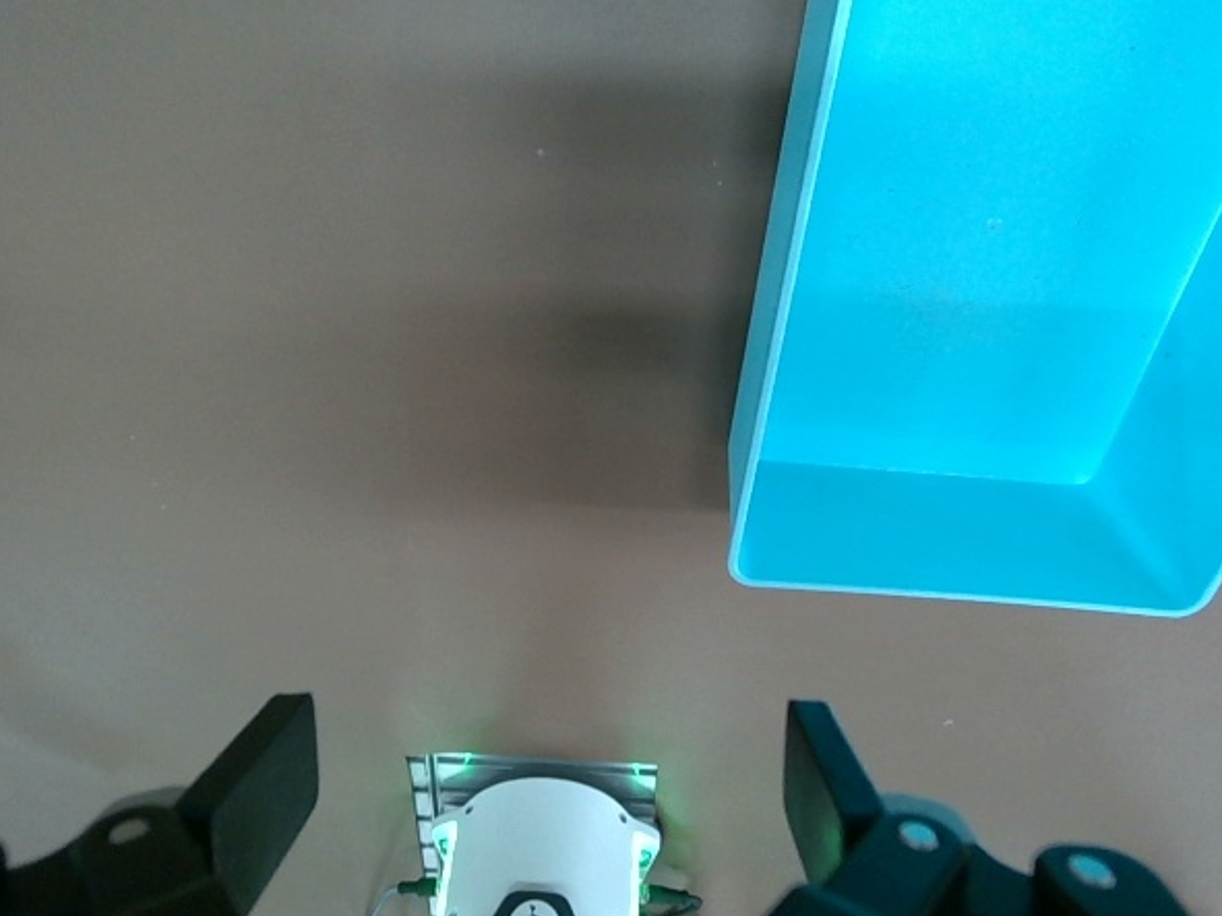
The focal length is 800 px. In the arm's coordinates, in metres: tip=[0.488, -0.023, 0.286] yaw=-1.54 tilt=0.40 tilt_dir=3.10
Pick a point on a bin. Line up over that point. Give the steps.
Bin: at (772, 342)
Where the gripper would land: (598, 270)
Offset right in the picture ≈ 0.075 m
Offset up in the picture ≈ 0.000 m
Picture right, in the arm's axes = (cos(yaw), sin(yaw)) = (cos(-1.54), sin(-1.54)) = (0.031, -1.000)
Picture up, in the arm's axes = (-sin(yaw), cos(yaw)) = (1.000, 0.031)
Move = offset right × picture right + offset up × picture up = 0.075 × (0.031, -1.000) + 0.000 × (1.000, 0.031) = (0.002, -0.075) m
New position = tip + move = (0.488, -0.023) + (0.002, -0.075) = (0.490, -0.098) m
Length of the move = √(0.002² + (-0.075)²) = 0.075 m
Lined up before the move (within 0.02 m)? 0.075 ≥ 0.02, so no
